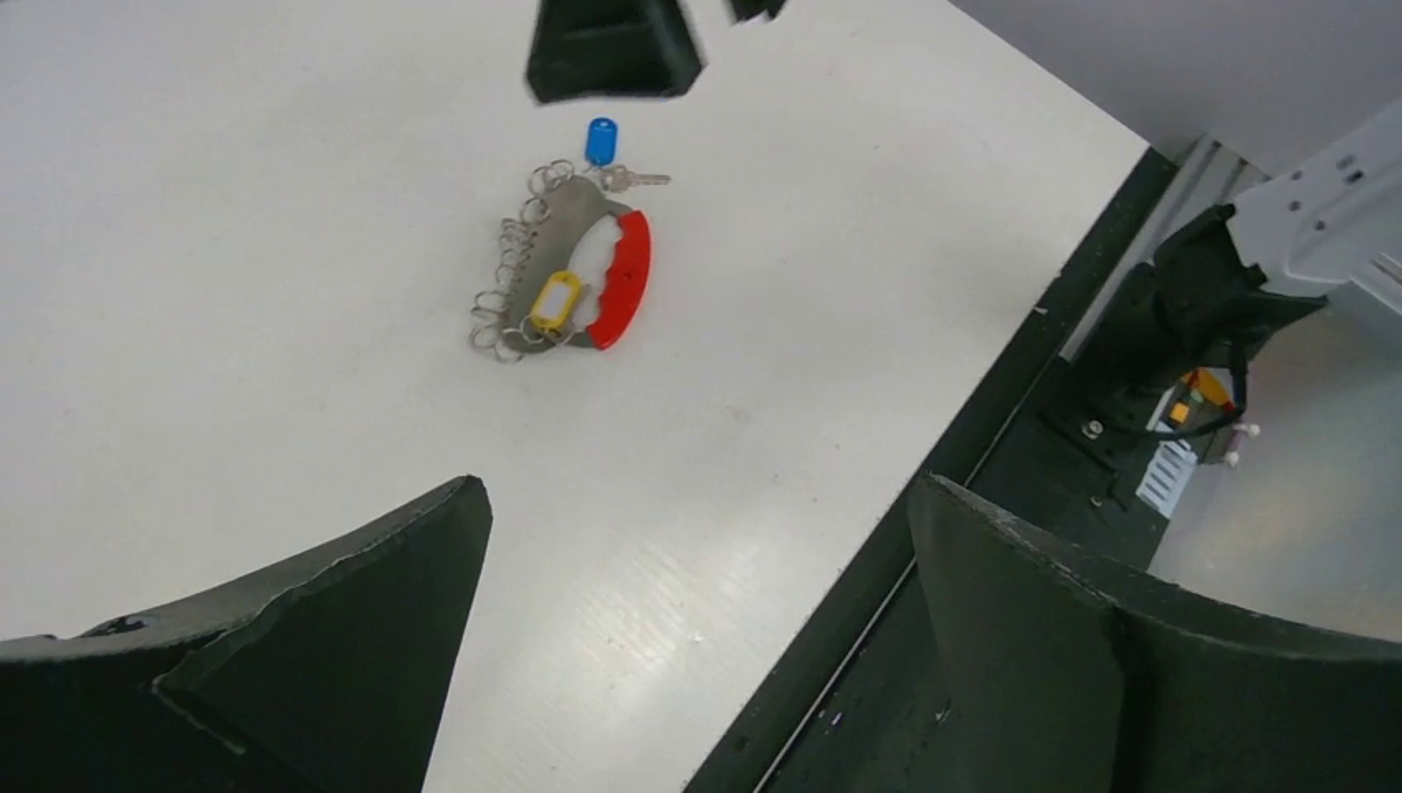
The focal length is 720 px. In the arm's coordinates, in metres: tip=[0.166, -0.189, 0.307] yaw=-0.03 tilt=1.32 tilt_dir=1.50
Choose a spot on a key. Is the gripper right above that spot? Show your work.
Key: at (615, 174)
Spot straight below the gripper: (613, 649)
Error right in the image ~ -0.022 m
Error up in the image ~ 0.342 m
Image right, in the arm's axes = (cos(yaw), sin(yaw)) = (cos(-0.03), sin(-0.03)) = (1.000, -0.030)
Image up, in the arm's axes = (-sin(yaw), cos(yaw)) = (0.030, 1.000)
Move = error right * image right + error up * image up = -0.022 * (1.000, -0.030) + 0.342 * (0.030, 1.000) = (-0.012, 0.343) m
Goal = tip + move = (0.166, -0.189) + (-0.012, 0.343) = (0.154, 0.154) m
Distance to move = sqrt((-0.012)**2 + 0.343**2) = 0.343 m
Lined up (within 0.02 m)? 0.343 >= 0.02, so no
